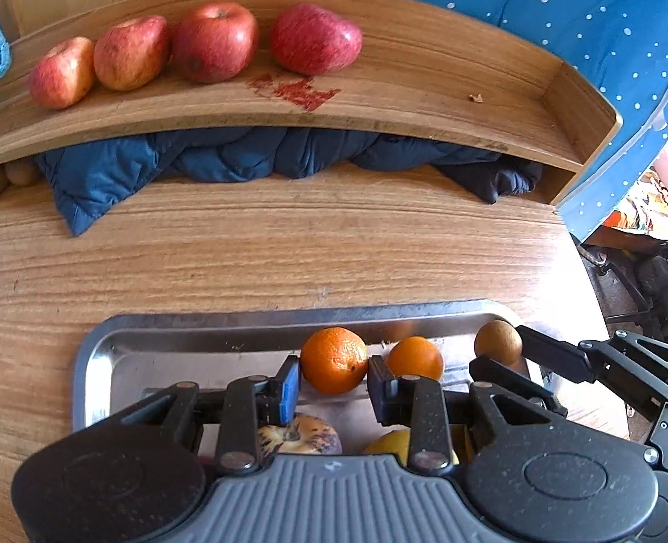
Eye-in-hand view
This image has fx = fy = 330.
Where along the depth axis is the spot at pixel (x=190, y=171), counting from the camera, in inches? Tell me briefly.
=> 9.4 inches.
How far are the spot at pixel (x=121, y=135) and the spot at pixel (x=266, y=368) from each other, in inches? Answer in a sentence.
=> It's about 7.7 inches.
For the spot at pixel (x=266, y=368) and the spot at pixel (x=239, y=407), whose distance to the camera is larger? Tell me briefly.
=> Probably the spot at pixel (x=266, y=368).
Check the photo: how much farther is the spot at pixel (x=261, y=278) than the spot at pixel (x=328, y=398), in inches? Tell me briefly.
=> 1.3 inches farther.
